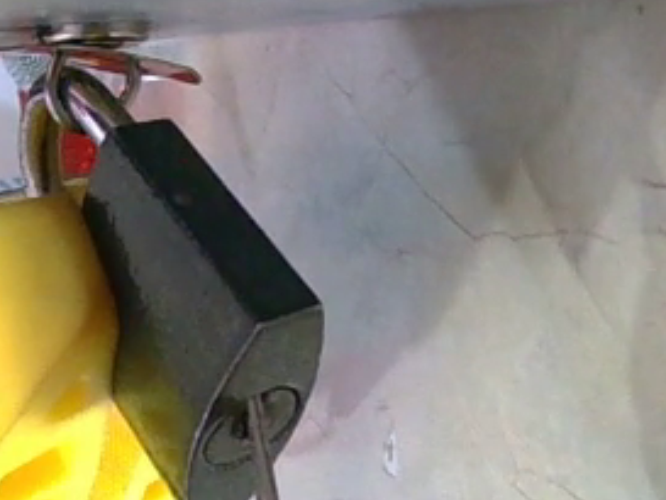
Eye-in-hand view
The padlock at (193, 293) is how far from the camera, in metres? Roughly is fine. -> Looks like 0.10 m.
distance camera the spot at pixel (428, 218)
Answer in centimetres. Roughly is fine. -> Looks like 14 cm.
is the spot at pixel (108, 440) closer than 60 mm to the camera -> No
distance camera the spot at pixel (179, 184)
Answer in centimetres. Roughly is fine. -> 10 cm, roughly.
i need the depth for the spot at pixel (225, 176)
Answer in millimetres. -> It's 254 mm away.
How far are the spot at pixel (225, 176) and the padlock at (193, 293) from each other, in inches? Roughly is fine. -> ~6 in
